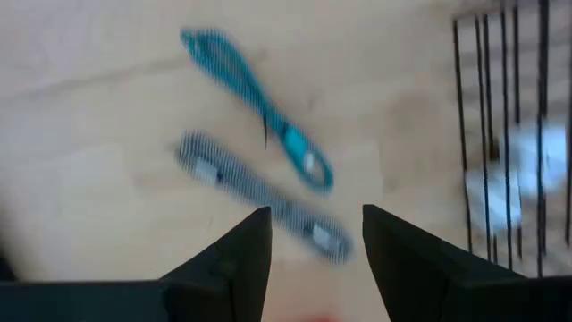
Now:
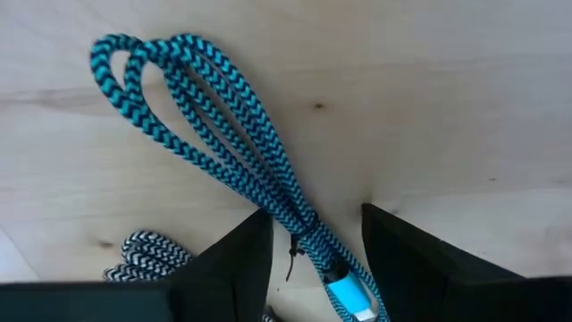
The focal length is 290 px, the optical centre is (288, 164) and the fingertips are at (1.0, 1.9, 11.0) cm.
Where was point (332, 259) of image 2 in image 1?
[281, 126]
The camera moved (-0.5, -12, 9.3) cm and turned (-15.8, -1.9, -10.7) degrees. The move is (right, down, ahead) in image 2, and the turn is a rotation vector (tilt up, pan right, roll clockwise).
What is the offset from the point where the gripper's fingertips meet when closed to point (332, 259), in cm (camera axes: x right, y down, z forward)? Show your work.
Same point in image 1: (281, 126)
Lens distortion: small
With the camera's turn undone = (281, 126) rotated by (15.8, 1.9, 10.7) degrees = (306, 40)
Disparity in y = 40 - 259 = -219 px
Pixels from centre = 40 - 164 = -124 px
Depth = (focal length · move down - pixels from centre · move ahead) / disparity = (290 · (-12) - (-124) · 9.3) / (-219) = (-3480 - (-1153.2)) / (-219) = -2326.8 / (-219) = 10.6 cm
Right of the camera = (x - centre x) · depth / focal length = (332 - 288) · 10.6 / 290 = 1.6 cm
Down from the camera = (y - centre y) · depth / focal length = (259 - 164) · 10.6 / 290 = 3.5 cm
From the fingertips = (right, down, depth) - fingertips = (1.6, 3.5, 10.6) - (1.0, 1.9, 11.0) = (0.6, 1.6, -0.4) cm
Between the fingers? maybe
